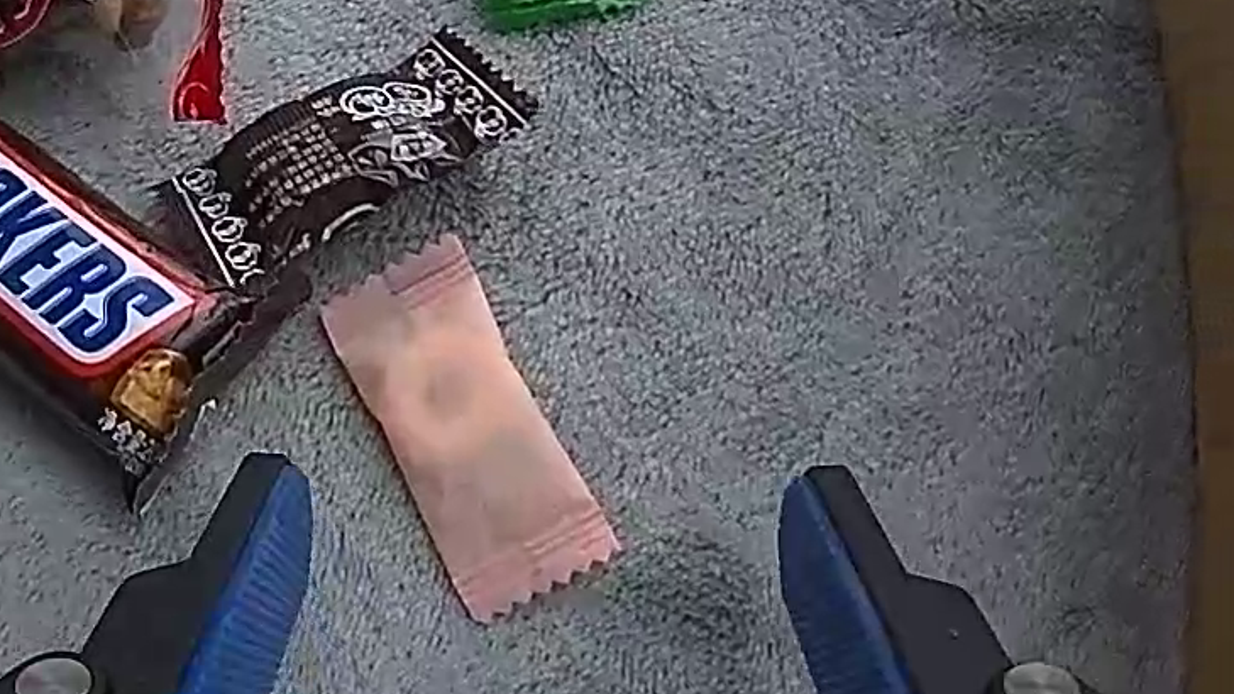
In the frame, which way do you look from the dark wrapped sweet to find the pale pink sachet: down or up?

down

Is the width of the pale pink sachet larger than 1 cm? Reply YES or NO.

YES

